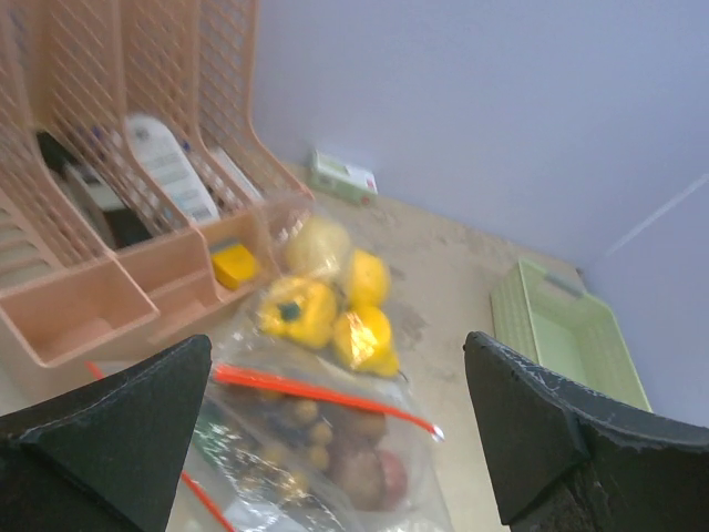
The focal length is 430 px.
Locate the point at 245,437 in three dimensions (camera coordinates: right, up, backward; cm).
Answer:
(-8.7, -12.7, -32.5)

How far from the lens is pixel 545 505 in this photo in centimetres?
8.7

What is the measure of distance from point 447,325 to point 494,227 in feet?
1.081

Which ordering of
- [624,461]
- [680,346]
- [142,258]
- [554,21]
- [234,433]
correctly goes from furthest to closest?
[680,346]
[554,21]
[142,258]
[234,433]
[624,461]

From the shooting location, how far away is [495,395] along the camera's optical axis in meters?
0.118

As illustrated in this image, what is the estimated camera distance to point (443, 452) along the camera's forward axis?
0.491m

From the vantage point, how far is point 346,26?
1.859ft

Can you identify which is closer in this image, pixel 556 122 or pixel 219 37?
pixel 219 37

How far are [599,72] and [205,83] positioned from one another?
579 mm

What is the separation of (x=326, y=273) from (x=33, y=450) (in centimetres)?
37.8

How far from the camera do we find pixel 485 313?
27.54 inches

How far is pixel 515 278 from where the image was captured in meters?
0.679

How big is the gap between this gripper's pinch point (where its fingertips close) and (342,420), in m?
0.249

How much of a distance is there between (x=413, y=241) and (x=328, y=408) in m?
0.417

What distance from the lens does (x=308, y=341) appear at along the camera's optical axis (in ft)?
1.375

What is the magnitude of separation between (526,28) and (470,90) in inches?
4.24

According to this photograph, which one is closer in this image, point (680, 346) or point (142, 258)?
point (142, 258)

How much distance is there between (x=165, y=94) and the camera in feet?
1.576

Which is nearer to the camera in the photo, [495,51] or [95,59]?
[95,59]

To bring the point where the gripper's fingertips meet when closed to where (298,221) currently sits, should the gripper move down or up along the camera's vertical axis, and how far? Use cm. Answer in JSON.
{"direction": "up", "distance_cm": 7.9}

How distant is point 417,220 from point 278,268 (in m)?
0.380

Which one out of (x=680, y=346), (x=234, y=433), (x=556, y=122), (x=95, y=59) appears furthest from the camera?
(x=680, y=346)

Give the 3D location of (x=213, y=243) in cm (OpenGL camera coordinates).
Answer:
(-14.9, 2.7, -43.6)

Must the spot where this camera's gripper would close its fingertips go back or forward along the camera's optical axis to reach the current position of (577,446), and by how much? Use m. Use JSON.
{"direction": "back", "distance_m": 0.074}

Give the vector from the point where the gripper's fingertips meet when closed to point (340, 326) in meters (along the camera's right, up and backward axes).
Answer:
(-0.012, -0.034, -0.300)

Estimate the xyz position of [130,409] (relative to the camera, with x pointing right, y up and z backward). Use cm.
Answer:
(-5.1, -3.1, -9.5)

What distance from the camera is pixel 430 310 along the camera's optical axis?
63.6 cm
